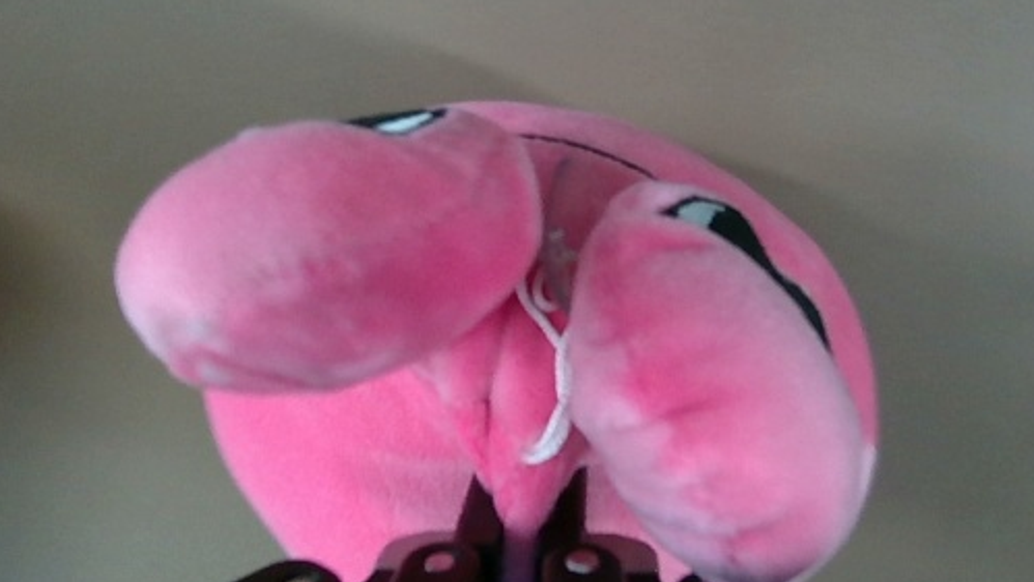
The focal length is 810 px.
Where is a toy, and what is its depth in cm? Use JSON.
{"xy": [517, 295], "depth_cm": 13.4}
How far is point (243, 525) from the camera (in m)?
0.37
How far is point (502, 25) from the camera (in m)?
0.29
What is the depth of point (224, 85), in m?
0.31
